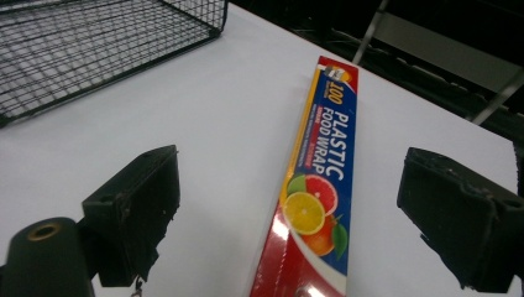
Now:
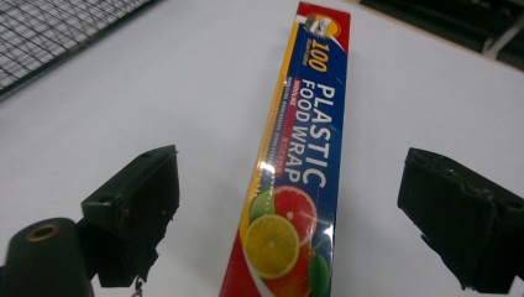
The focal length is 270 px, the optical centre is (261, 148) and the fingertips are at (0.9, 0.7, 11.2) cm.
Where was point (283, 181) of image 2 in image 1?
[312, 172]
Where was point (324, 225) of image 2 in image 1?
[343, 205]
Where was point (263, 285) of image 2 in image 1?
[299, 238]
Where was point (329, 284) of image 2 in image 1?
[346, 247]
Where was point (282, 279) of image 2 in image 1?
[313, 235]
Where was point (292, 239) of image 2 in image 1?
[319, 210]
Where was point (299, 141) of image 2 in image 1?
[323, 147]
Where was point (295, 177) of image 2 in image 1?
[321, 170]
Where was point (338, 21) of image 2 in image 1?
[349, 72]
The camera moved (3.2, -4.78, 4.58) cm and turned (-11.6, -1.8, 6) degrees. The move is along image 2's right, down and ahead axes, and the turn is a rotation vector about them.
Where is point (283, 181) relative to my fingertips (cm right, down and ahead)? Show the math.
Same point in image 1: (312, 172)
Lens distortion: small
Without the rotation = (312, 172) rotated by (11.6, 1.8, -6) degrees = (320, 111)
Parallax in y = 111 - 181 = -70 px
Pixels from centre = 111 - 148 = -37 px
Depth = (focal length × move down - pixels from centre × move ahead) / parallax = (270 × (-4.78) - (-37) × 4.58) / (-70) = (-1290.6 - (-169.46)) / (-70) = -1121.14 / (-70) = 16.0 cm
Right of the camera = (x - centre x) × depth / focal length = (283 - 261) × 16.0 / 270 = 1.3 cm
Down from the camera = (y - centre y) × depth / focal length = (181 - 148) × 16.0 / 270 = 2.0 cm
Offset = (right, down, depth) - fingertips = (1.3, 2.0, 16.0) - (0.9, 0.7, 11.2) = (0.4, 1.3, 4.8) cm
Would closing now pinch that exact spot? no
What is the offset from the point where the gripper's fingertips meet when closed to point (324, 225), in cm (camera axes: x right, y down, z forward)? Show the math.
Same point in image 1: (343, 205)
Lens distortion: small
Without the rotation = (343, 205) rotated by (11.6, 1.8, -6) degrees = (353, 141)
Parallax in y = 141 - 225 = -84 px
Pixels from centre = 141 - 148 = -7 px
Depth = (focal length × move down - pixels from centre × move ahead) / parallax = (270 × (-4.78) - (-7) × 4.58) / (-84) = (-1290.6 - (-32.06)) / (-84) = -1258.54 / (-84) = 15.0 cm
Right of the camera = (x - centre x) × depth / focal length = (324 - 261) × 15.0 / 270 = 3.5 cm
Down from the camera = (y - centre y) × depth / focal length = (225 - 148) × 15.0 / 270 = 4.3 cm
Offset = (right, down, depth) - fingertips = (3.5, 4.3, 15.0) - (0.9, 0.7, 11.2) = (2.6, 3.6, 3.8) cm
Would closing now pinch that exact spot? no
